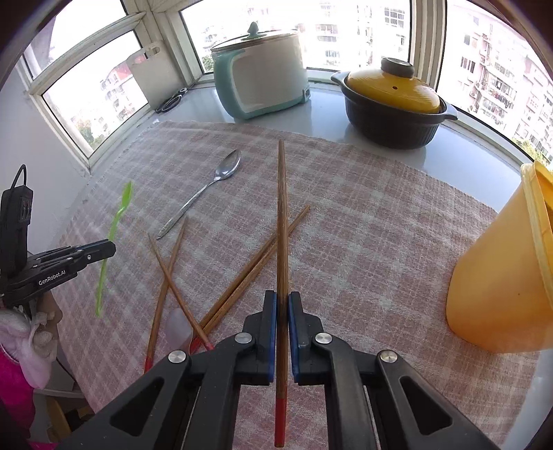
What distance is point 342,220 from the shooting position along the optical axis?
0.705 feet

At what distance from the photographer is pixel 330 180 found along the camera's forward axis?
0.242 meters

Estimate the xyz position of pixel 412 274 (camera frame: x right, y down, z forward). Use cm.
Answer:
(12.9, 3.2, 17.5)

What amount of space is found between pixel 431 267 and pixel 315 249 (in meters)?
0.124

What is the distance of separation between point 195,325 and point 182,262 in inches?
2.98

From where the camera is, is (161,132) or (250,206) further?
(161,132)

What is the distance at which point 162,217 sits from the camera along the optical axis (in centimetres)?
26.5

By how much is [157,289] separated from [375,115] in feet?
1.115

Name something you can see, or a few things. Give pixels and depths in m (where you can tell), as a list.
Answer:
- pink sleeve (15, 389)
- pale translucent spoon (180, 327): 0.190 m

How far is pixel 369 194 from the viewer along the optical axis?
22.4cm

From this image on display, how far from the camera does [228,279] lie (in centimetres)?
20.7

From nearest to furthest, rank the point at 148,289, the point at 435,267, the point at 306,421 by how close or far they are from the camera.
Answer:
1. the point at 306,421
2. the point at 435,267
3. the point at 148,289

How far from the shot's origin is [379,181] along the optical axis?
230mm

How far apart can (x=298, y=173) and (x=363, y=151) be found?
100 mm

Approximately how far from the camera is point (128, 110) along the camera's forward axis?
1.518 feet

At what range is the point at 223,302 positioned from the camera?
0.639ft

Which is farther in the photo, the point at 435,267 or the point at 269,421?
the point at 435,267

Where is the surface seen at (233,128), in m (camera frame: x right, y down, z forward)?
(-0.080, -0.199, 0.334)
